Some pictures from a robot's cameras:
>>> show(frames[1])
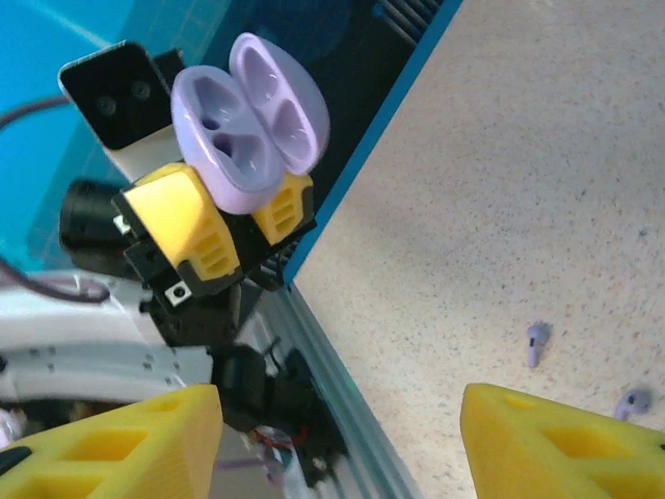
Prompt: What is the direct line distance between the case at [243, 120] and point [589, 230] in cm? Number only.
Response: 31.4

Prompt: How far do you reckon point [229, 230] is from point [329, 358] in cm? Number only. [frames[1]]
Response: 42.2

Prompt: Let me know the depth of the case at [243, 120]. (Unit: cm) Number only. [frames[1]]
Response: 13.0

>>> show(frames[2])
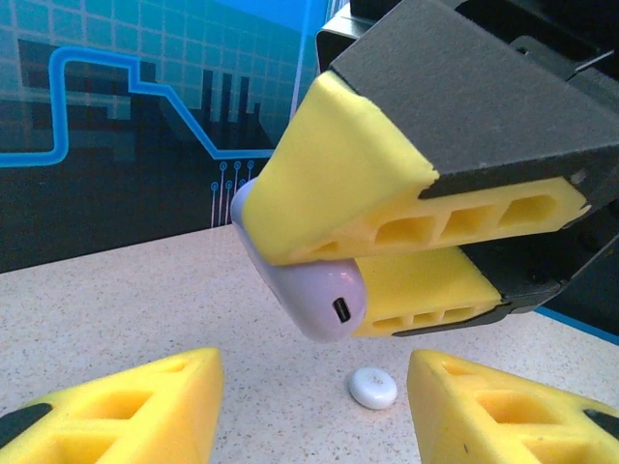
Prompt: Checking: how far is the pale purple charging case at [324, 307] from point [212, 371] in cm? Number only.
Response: 2.8

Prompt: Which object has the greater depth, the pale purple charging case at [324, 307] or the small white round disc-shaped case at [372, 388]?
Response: small white round disc-shaped case

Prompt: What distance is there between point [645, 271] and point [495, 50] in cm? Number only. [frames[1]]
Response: 37.4

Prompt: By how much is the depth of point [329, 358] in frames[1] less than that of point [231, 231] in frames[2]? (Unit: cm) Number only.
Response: 20.8

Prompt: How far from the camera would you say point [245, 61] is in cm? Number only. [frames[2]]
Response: 70.3

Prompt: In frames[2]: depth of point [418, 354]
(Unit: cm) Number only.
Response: 8.4

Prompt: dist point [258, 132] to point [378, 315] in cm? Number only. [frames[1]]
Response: 39.8

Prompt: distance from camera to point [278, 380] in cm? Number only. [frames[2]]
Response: 39.6

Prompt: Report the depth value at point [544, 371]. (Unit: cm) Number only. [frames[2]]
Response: 48.3

